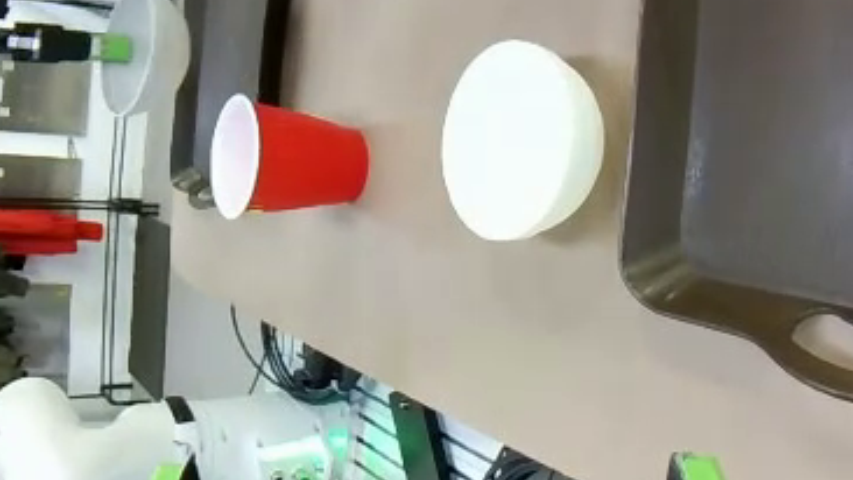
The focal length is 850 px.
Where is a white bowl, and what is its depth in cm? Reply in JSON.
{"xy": [523, 124], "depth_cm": 45.5}
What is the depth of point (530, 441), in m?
0.51
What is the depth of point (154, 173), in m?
3.84
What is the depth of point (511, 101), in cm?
46.2
